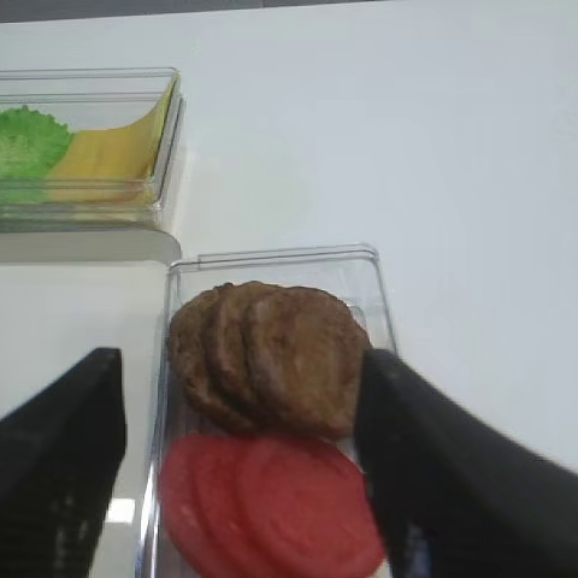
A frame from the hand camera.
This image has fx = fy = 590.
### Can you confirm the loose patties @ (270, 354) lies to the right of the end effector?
Yes.

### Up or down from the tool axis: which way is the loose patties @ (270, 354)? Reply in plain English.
Go down.

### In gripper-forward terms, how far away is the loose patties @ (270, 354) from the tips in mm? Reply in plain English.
The loose patties @ (270, 354): 168 mm.

